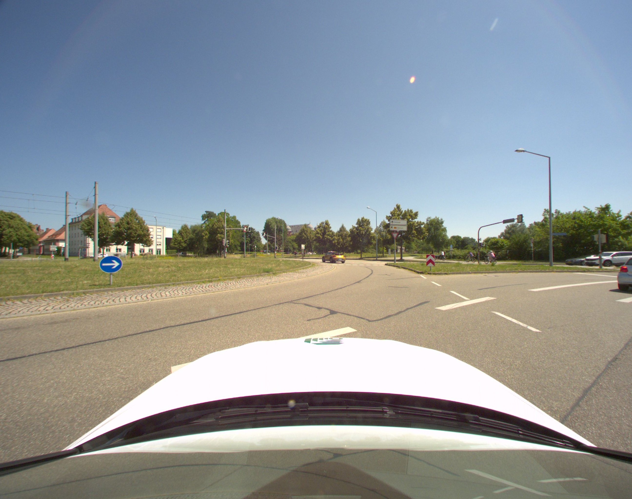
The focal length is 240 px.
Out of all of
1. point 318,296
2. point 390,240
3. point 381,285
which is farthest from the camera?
point 390,240

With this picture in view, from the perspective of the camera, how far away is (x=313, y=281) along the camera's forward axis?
35.8 feet

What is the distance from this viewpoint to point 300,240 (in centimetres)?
7304

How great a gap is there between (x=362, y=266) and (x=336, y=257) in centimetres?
683

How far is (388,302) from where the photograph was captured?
6.89m

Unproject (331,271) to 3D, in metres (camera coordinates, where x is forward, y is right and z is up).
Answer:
(16.30, 0.79, -1.60)

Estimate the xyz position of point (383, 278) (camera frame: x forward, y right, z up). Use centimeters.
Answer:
(1251, 334, -160)

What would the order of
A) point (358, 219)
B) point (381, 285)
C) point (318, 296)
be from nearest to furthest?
point (318, 296) → point (381, 285) → point (358, 219)

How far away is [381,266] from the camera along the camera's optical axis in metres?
21.8

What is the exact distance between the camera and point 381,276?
13.8m

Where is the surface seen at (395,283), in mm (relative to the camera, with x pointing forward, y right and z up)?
(10894, 3451, -1585)

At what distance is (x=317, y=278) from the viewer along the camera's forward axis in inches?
484

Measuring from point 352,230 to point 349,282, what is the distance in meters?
40.0

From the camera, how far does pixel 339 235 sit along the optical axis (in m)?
63.9

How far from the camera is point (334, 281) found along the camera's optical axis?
11176 millimetres

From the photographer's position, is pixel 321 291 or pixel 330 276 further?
pixel 330 276

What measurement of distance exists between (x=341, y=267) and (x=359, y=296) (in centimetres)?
1241

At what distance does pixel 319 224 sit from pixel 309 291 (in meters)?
50.0

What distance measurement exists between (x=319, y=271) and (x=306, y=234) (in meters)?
55.6

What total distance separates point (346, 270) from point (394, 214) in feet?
95.0

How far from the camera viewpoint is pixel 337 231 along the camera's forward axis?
65257 millimetres

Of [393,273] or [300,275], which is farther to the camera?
[393,273]

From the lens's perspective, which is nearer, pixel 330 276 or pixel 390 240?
pixel 330 276
